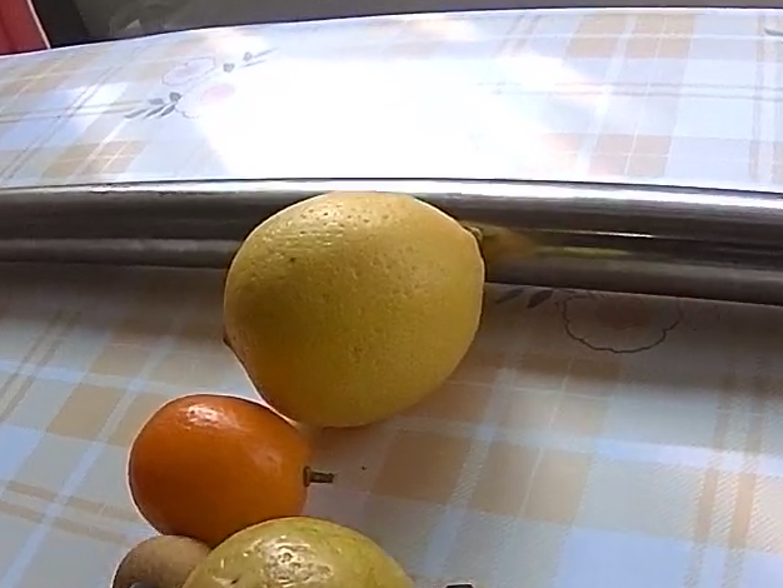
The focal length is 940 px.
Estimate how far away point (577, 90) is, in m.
0.317
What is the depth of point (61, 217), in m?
0.312
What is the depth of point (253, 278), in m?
0.211
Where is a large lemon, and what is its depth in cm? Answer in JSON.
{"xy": [349, 302], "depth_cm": 20.1}
